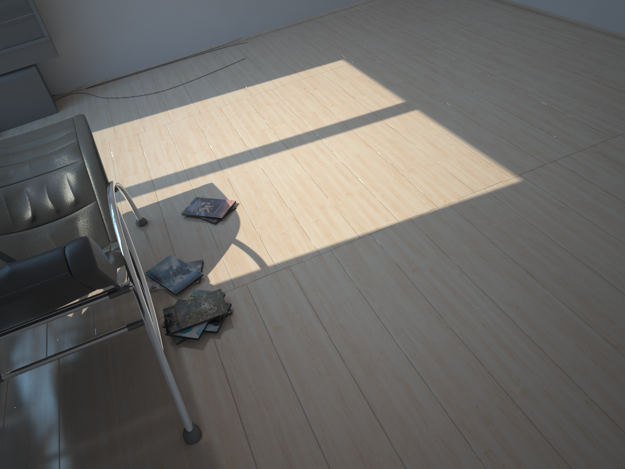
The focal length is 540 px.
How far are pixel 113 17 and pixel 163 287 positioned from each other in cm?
383

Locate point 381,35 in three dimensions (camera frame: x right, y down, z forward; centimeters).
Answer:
(70, -203, 552)

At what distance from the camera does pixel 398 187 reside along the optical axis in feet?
11.0

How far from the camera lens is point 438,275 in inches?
107

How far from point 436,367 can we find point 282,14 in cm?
505

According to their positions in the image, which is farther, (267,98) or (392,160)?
(267,98)

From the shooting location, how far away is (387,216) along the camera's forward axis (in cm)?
315

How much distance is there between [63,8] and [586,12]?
4.92 meters

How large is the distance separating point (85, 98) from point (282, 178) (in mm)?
3063

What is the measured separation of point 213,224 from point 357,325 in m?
1.30

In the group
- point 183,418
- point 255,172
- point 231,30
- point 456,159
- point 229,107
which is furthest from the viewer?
point 231,30

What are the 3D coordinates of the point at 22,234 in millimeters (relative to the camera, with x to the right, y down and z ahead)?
(-1483, 2, 2766)

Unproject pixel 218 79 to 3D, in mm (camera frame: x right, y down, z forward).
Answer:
(-927, -1531, 5357)

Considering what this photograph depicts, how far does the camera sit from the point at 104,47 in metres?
5.69

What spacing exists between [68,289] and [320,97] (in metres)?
3.24

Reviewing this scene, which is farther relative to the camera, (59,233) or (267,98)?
(267,98)

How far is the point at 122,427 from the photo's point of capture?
2326 mm

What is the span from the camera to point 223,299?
9.04 feet

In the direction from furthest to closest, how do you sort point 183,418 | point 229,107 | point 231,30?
point 231,30 → point 229,107 → point 183,418

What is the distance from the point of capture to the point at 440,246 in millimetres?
2869

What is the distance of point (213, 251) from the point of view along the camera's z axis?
3.18m

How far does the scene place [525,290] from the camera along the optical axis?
252 cm

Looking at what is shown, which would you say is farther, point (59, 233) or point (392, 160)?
point (392, 160)
